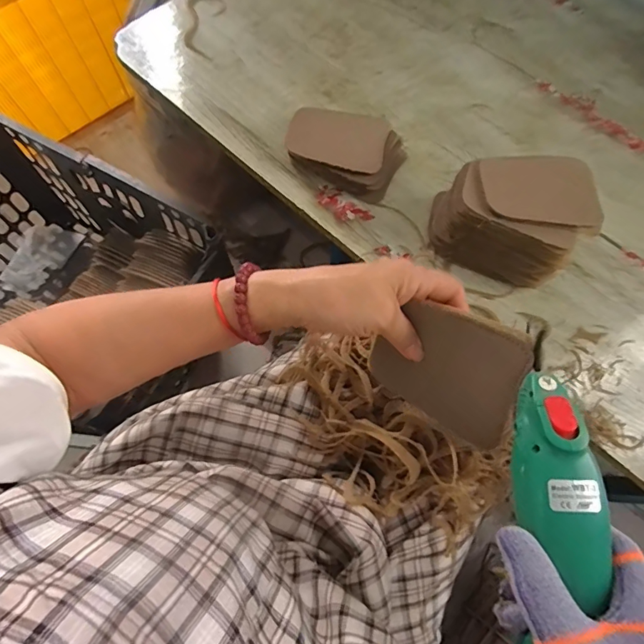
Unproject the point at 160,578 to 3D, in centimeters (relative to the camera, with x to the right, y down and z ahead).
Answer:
(-6.7, 10.7, 18.4)

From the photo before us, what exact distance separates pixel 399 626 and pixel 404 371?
24.7 centimetres

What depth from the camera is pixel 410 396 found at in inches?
13.60

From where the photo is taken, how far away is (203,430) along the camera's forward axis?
0.434m

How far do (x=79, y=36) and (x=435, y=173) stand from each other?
1051 mm

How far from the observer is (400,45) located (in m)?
0.627

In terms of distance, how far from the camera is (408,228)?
52.4 centimetres

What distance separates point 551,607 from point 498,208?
1.109 feet

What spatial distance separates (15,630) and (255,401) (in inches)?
12.21

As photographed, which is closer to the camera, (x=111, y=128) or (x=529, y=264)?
(x=529, y=264)

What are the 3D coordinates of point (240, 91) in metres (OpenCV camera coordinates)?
(-0.108, -0.307, 0.587)

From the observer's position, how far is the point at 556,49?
25.10 inches

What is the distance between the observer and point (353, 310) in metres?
0.291

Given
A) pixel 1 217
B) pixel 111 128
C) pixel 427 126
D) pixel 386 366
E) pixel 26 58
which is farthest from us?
pixel 111 128

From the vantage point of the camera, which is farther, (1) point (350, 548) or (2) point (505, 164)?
(2) point (505, 164)

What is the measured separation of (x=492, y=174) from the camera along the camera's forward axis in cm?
44.8

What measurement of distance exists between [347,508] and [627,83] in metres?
0.680

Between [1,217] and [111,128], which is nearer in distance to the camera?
[1,217]

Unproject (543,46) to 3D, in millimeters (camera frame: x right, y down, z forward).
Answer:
(321, -400, 640)

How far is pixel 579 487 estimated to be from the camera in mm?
227

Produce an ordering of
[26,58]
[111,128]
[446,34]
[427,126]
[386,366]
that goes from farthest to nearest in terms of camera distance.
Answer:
[111,128]
[26,58]
[446,34]
[427,126]
[386,366]

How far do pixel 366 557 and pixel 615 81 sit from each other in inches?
27.39

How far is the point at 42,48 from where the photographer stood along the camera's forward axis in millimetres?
1055
